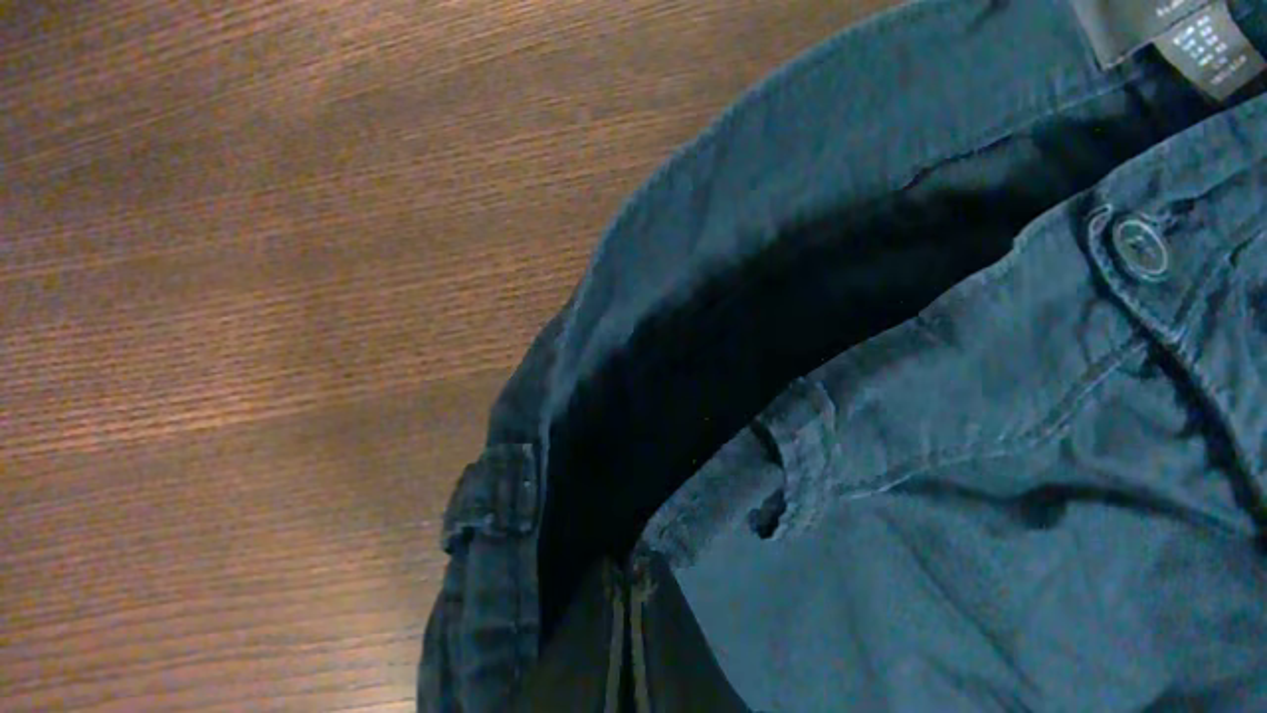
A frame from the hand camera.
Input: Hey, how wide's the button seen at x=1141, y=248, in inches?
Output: About 0.5 in.
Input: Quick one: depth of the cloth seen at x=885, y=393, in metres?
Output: About 0.163 m.
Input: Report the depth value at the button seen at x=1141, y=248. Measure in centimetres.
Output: About 16.6 cm.
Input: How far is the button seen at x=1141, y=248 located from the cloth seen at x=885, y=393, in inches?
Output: About 3.1 in.
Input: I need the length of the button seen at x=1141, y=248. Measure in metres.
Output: About 0.018 m.
